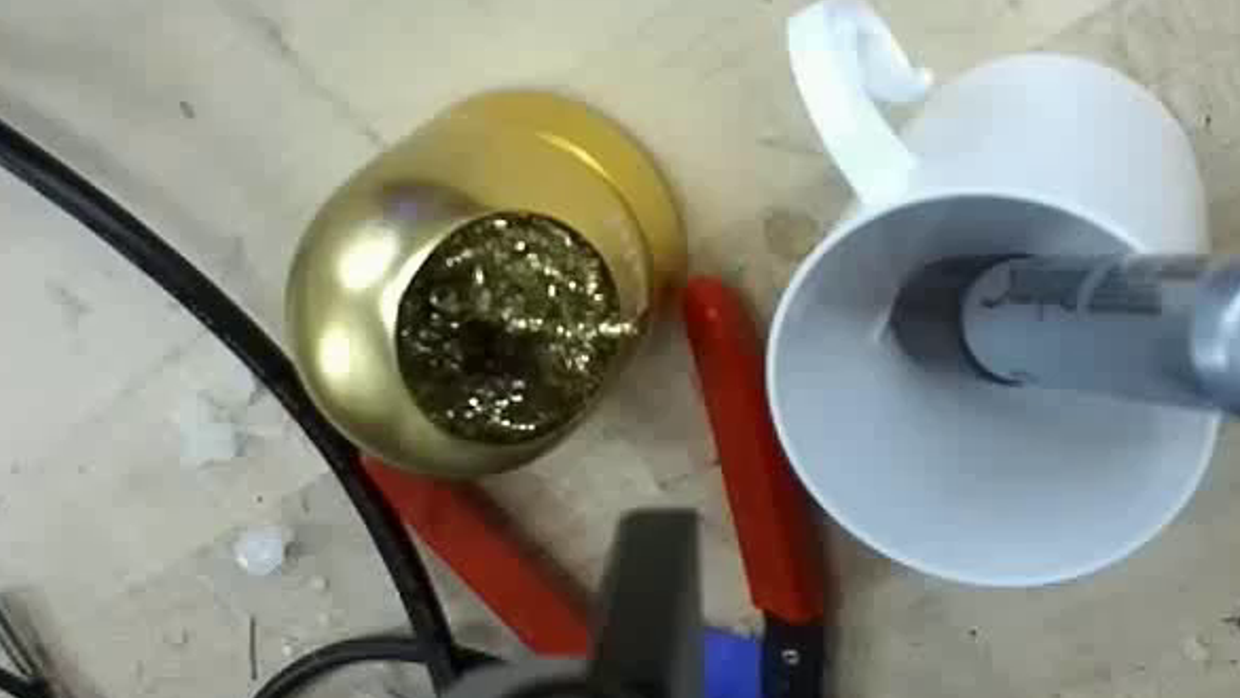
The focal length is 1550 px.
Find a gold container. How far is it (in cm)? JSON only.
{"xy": [489, 250], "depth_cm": 28.7}
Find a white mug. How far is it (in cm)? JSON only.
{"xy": [1006, 487], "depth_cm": 26.3}
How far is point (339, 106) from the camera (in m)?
0.338
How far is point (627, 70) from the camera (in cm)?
32.2
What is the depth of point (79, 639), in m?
0.437
